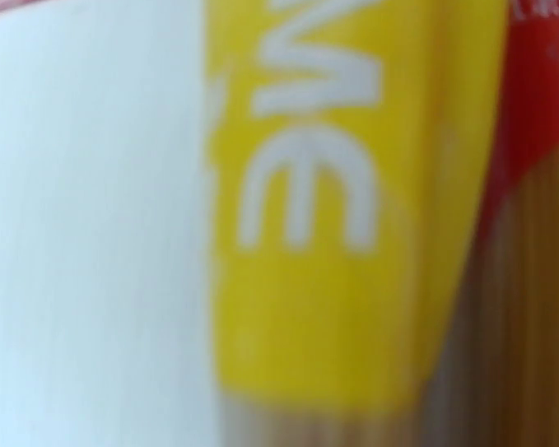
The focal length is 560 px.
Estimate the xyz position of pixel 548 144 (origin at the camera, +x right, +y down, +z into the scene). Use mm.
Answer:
(58, -18, 108)

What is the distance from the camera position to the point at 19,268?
0.526 ft

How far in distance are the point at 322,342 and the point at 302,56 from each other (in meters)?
0.029

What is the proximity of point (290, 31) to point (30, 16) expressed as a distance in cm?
18.0

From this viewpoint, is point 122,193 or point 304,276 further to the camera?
point 122,193

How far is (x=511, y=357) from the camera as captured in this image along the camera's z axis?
104 millimetres

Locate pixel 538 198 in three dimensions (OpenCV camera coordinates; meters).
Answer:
(0.055, -0.006, 0.107)

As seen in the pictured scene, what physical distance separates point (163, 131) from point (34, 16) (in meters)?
0.090

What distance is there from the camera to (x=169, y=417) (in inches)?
5.43

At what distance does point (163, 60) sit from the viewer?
16.9 cm

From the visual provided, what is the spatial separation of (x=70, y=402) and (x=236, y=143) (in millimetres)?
119

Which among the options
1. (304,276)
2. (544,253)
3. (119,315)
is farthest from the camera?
(119,315)

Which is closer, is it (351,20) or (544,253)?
(351,20)

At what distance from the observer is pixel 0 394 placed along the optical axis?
5.94 inches

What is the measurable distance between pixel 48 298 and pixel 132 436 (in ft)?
0.162

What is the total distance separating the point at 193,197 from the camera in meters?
0.153

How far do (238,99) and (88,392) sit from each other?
0.382 ft

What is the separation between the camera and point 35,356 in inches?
5.95

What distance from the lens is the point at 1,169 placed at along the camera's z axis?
173 millimetres

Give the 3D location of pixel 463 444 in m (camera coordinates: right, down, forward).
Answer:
(0.045, 0.053, 0.120)

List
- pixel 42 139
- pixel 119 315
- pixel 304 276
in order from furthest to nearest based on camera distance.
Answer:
pixel 42 139 → pixel 119 315 → pixel 304 276

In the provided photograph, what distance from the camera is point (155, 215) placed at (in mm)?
154
